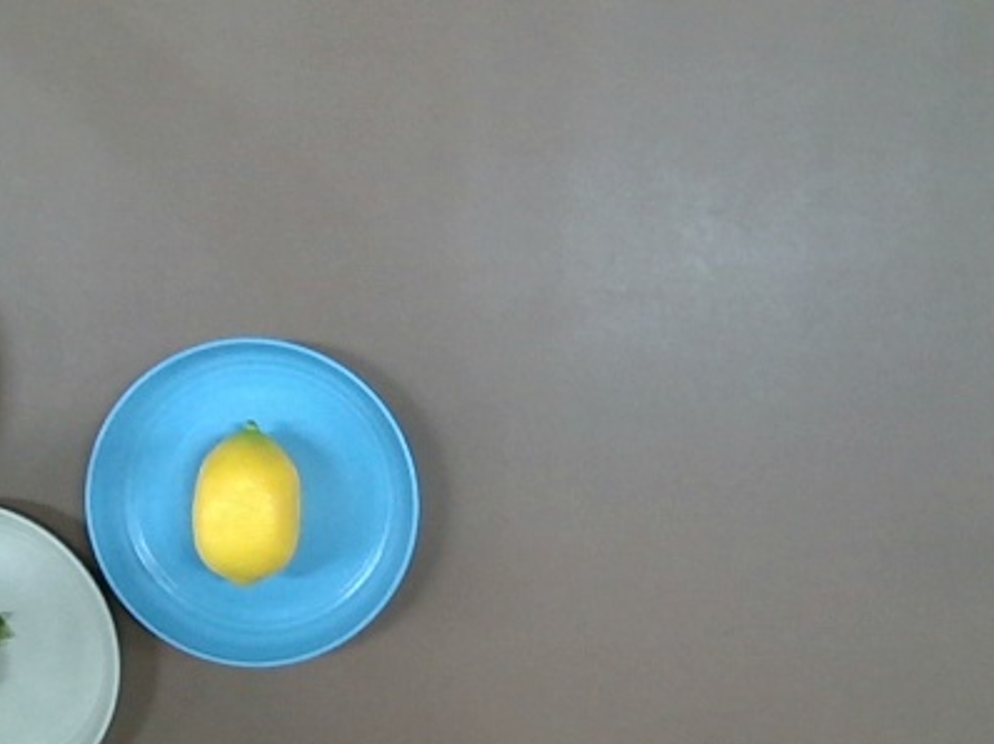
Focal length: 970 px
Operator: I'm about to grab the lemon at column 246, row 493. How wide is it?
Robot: around 6 cm
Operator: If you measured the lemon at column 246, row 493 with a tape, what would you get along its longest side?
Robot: around 9 cm
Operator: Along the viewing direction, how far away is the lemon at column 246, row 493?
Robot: around 54 cm
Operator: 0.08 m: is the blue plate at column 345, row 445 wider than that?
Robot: yes
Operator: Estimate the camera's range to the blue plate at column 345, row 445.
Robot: around 59 cm
